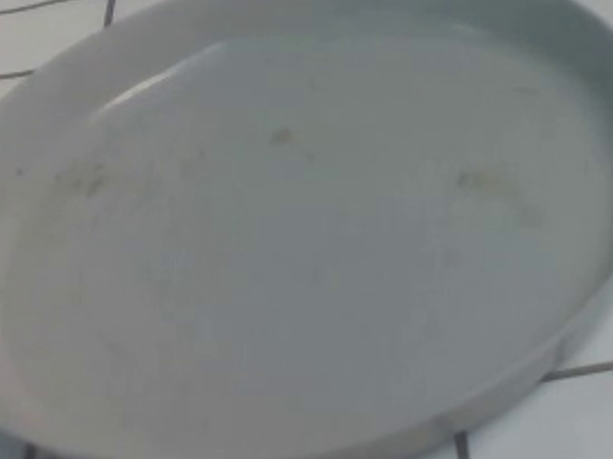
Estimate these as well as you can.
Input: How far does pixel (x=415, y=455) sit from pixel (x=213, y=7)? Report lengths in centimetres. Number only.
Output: 19.1
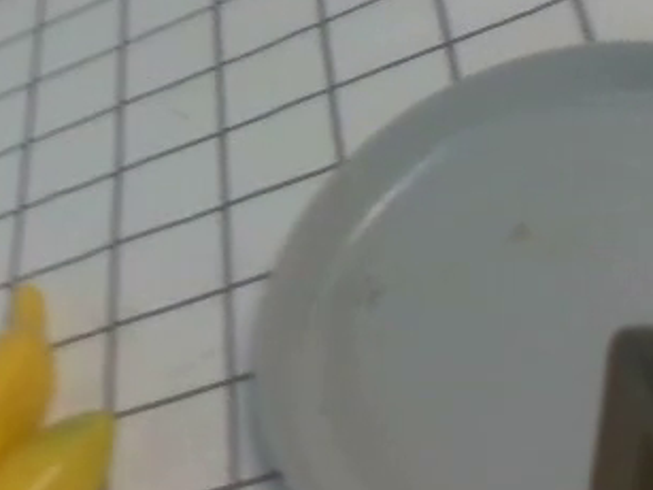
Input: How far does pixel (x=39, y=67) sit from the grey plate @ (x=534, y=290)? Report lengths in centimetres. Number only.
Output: 33.4
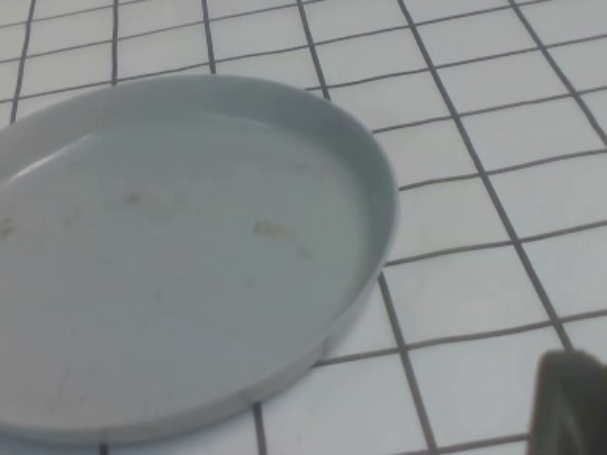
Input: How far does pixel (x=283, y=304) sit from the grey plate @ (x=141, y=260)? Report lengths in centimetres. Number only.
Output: 6.6
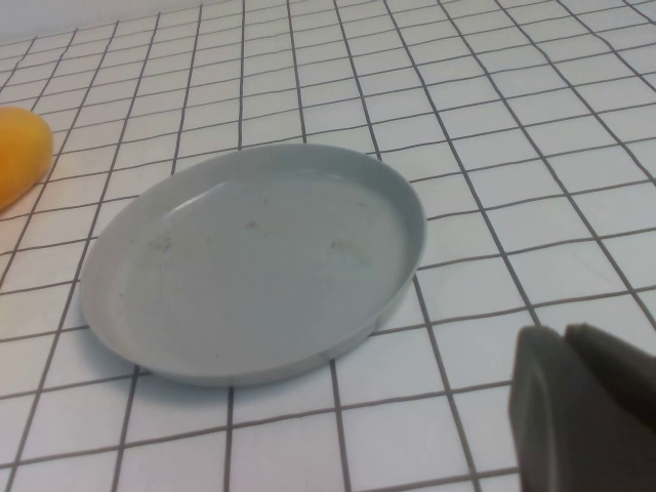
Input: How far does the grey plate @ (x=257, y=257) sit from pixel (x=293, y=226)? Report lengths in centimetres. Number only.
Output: 3.3
